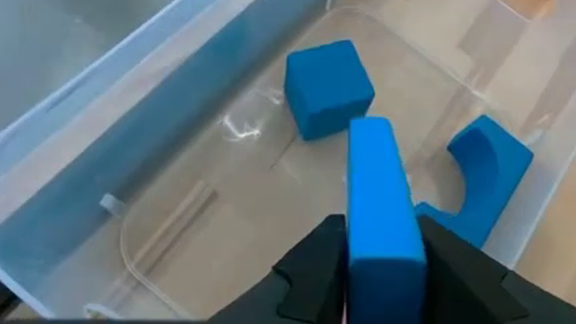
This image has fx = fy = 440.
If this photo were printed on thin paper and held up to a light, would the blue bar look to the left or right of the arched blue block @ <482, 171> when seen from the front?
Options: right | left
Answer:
left
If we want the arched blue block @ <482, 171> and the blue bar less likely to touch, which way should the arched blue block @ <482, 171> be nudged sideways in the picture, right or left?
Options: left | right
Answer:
right
